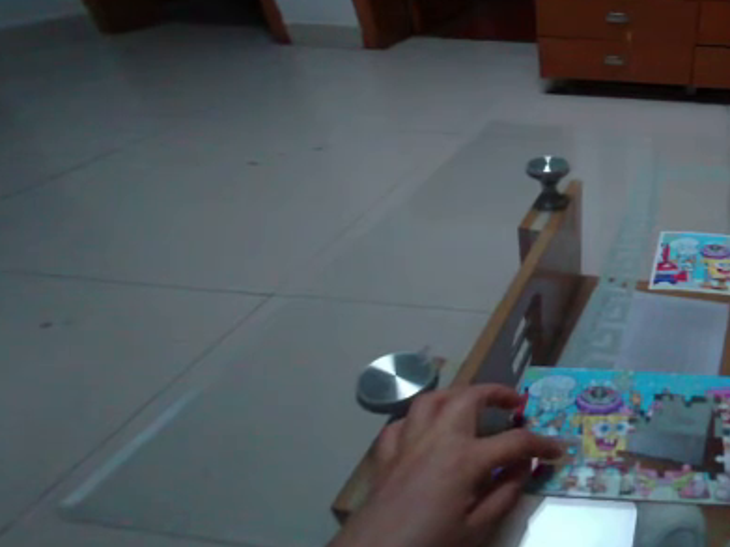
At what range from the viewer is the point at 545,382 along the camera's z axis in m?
0.428

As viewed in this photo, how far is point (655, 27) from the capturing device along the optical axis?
4.477 ft

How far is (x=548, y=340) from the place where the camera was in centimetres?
84.1

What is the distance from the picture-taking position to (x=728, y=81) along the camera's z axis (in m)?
1.422

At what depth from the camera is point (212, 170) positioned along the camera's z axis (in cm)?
167.7

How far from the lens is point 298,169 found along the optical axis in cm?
162.6

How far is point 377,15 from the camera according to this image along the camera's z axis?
232.7 centimetres

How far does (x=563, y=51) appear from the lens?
156.8 centimetres
